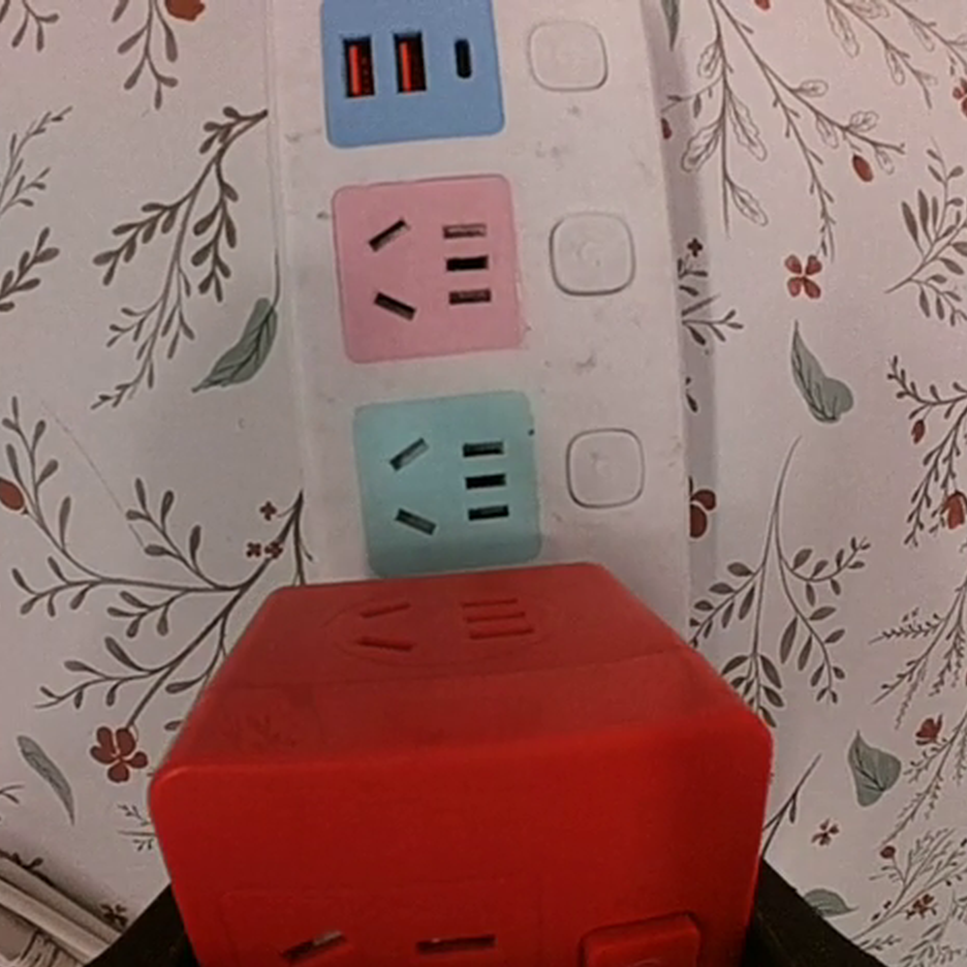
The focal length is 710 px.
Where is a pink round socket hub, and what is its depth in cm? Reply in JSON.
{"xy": [426, 248], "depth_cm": 12.6}
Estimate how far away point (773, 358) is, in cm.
16.6
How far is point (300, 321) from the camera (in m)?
0.128
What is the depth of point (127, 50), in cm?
13.9
